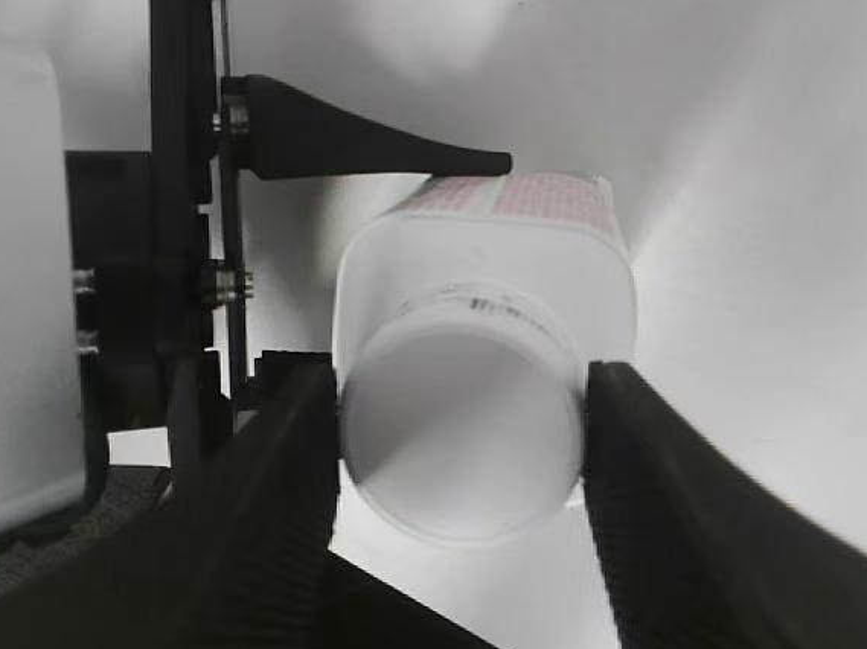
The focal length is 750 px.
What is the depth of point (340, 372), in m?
0.150
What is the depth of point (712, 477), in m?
0.085
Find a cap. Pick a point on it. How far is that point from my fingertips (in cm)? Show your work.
Where the fingertips would meet: at (465, 420), depth ≈ 12.1 cm
Cap: at (460, 437), depth ≈ 11.4 cm
Ahead = object depth - fingertip depth = 11.4 - 12.1 = -0.7 cm
Right of the fingertips ≈ -0.1 cm
Down from the fingertips ≈ 0.1 cm
Straight-line distance = √(ahead² + right² + down²) = √((-0.7)² + (-0.1)² + 0.1²) = 0.7 cm
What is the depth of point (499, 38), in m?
0.215
